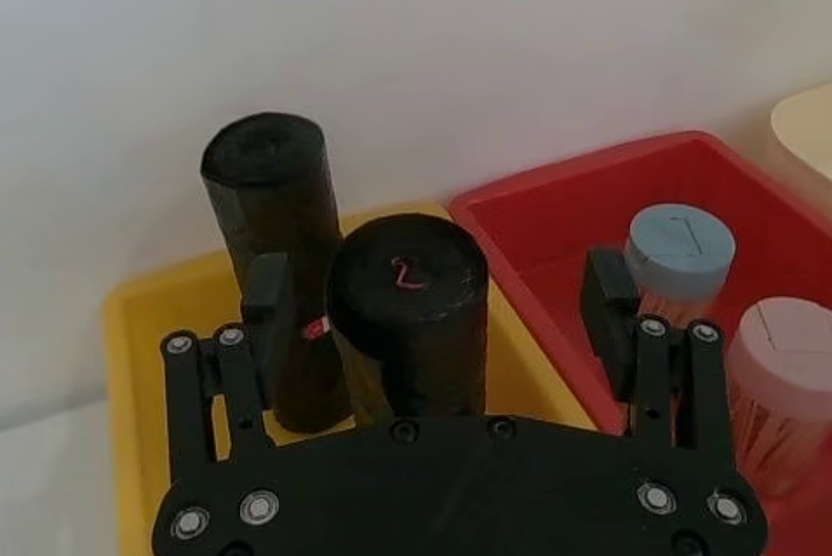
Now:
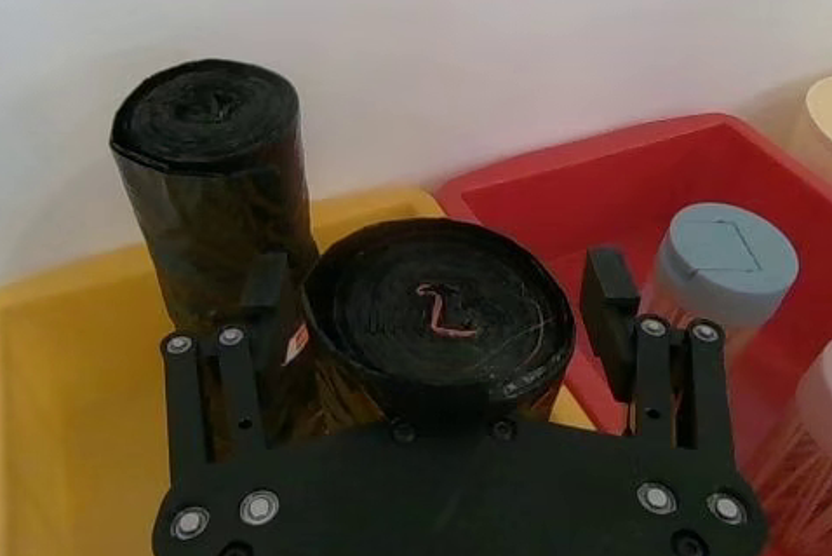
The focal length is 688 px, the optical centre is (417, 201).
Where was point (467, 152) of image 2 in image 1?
[473, 172]
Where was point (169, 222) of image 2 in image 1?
[240, 222]
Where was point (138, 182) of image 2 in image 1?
[219, 196]
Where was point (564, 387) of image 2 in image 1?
[536, 346]
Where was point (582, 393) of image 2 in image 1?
[550, 350]
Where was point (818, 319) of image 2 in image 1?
hidden
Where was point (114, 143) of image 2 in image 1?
[203, 171]
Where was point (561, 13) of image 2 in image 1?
[540, 58]
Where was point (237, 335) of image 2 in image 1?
on the gripper
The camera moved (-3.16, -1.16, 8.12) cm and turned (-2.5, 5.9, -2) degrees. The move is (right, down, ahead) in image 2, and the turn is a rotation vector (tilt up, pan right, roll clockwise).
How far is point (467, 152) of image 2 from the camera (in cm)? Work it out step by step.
Match in image 1: (473, 172)
Lens distortion: small
Corrected for the turn = (473, 172) rotated by (2.5, -5.9, 2) degrees = (404, 143)
Shift in x = 404 − 467 = -63 px
Pixels from centre = 404 − 417 = -13 px
Depth = (focal length × move right − pixels from centre × move ahead) ÷ shift = (688 × (-3.16) − (-13) × 8.12) ÷ (-63) = (-2174.08 − (-105.56)) ÷ (-63) = -2068.52 ÷ (-63) = 32.8 cm
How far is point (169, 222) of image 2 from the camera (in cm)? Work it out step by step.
Match in image 1: (240, 222)
Lens distortion: small
Corrected for the turn = (240, 222) rotated by (2.5, -5.9, 2) degrees = (162, 184)
Shift in y = 184 − 222 = -38 px
Pixels from centre = 184 − 201 = -17 px
Depth = (focal length × move down − pixels from centre × move ahead) ÷ shift = (688 × (-1.16) − (-17) × 8.12) ÷ (-38) = (-798.08 − (-138.04)) ÷ (-38) = -660.04 ÷ (-38) = 17.4 cm
